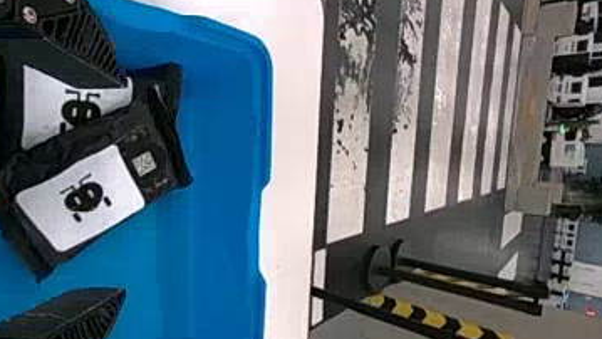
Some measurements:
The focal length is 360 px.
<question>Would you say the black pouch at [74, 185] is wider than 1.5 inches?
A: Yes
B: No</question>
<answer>A: Yes</answer>
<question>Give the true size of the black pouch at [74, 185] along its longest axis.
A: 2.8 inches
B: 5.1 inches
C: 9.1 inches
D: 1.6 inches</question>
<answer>B: 5.1 inches</answer>
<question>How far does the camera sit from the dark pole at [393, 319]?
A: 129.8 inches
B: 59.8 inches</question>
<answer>B: 59.8 inches</answer>
